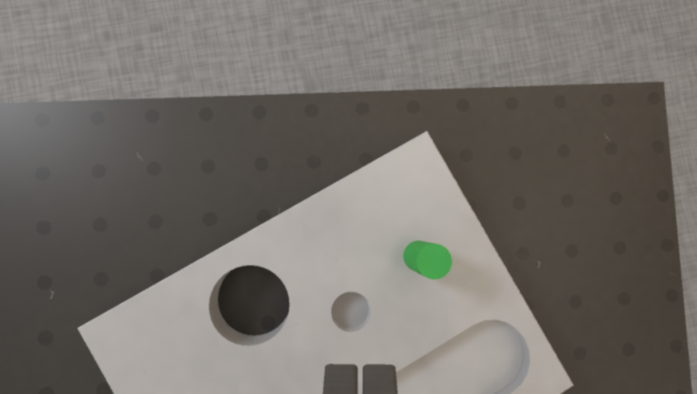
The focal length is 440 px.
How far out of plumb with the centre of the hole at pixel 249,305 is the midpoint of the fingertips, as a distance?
0.036 m.
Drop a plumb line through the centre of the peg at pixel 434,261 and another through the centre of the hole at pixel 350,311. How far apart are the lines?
0.032 m.
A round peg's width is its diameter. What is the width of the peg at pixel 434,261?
0.011 m.
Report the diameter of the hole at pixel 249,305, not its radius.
0.029 m.
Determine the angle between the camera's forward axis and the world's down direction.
5°.
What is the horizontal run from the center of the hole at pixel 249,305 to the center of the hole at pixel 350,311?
0.037 m.
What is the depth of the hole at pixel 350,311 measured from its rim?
0.006 m.
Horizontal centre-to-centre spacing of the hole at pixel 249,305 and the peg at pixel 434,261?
0.064 m.
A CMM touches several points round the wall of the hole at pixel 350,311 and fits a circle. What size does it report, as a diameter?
0.014 m.
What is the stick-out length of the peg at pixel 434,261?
0.023 m.
